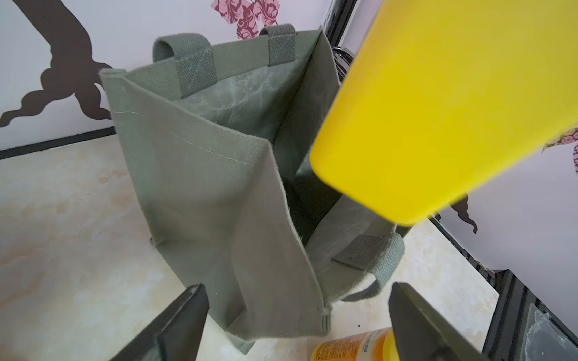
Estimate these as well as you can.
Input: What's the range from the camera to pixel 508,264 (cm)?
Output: 56 cm
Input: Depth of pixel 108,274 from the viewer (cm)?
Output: 33 cm
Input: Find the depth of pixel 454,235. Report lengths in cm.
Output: 64 cm
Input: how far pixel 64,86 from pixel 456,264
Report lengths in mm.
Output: 854 mm
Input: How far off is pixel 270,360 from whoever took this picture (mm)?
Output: 332 mm
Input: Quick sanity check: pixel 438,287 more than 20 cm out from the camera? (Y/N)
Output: Y
